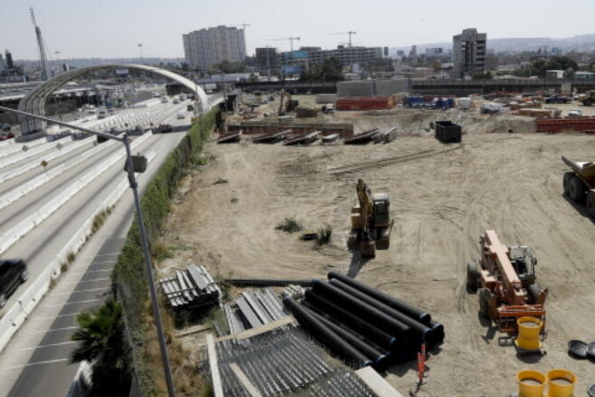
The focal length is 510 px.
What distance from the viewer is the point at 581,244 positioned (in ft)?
63.3

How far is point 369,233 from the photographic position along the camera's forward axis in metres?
21.1

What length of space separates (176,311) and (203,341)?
1.78 metres

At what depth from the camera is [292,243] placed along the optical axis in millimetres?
23102

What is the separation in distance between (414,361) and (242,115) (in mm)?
62451

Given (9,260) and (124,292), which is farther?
(9,260)

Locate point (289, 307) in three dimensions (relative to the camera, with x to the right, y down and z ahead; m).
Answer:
(-0.16, 3.41, 16.24)

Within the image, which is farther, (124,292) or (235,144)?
(235,144)

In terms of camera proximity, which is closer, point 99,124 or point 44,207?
point 44,207

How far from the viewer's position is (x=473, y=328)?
14444 mm

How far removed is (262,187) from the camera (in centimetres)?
3375

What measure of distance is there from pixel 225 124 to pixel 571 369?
55.1 m

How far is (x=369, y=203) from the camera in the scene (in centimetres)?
2054

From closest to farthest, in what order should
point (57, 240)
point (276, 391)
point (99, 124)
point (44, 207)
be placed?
point (276, 391)
point (57, 240)
point (44, 207)
point (99, 124)

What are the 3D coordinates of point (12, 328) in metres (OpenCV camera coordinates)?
(-8.38, 3.92, 17.05)

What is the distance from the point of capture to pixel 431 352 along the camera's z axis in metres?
13.5

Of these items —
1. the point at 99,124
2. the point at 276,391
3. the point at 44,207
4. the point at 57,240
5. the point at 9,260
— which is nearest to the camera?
the point at 276,391

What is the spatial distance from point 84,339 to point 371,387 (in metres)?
6.72

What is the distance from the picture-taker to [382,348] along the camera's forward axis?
43.4 ft

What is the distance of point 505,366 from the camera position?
12530mm

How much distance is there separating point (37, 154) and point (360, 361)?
45160 mm

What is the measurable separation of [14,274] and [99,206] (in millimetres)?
11675

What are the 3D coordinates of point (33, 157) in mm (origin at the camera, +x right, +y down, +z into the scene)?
(-22365, -3536, 48853)
